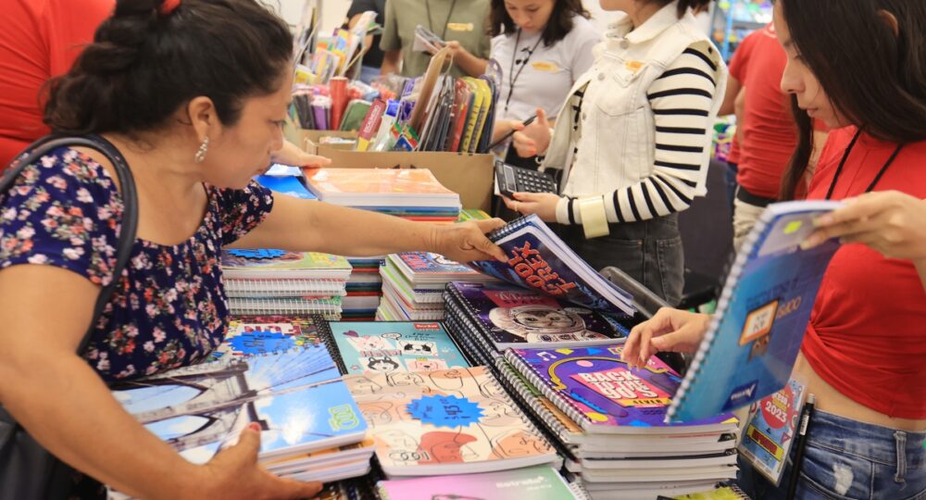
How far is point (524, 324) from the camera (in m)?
1.550
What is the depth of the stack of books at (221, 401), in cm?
107.3
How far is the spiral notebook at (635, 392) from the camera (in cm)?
123.3
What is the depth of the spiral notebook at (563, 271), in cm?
151.9
